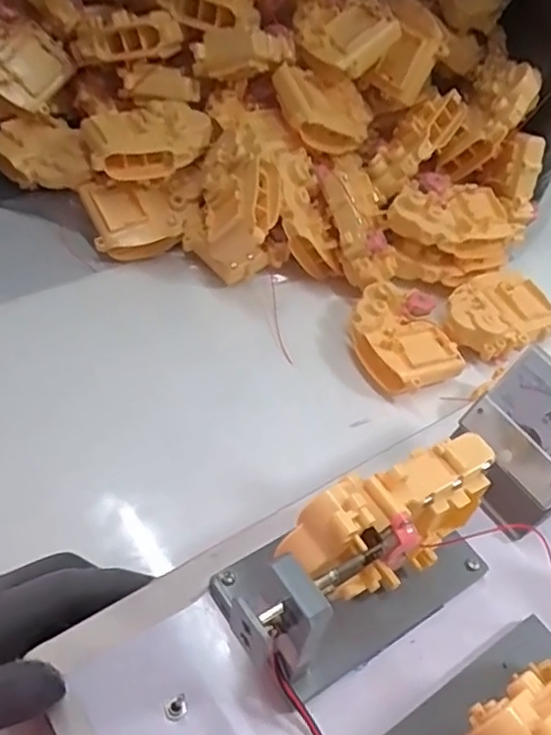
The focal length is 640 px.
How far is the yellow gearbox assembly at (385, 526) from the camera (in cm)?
28.1
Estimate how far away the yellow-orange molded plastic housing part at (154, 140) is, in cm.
50.1
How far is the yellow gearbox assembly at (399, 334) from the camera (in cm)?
48.2
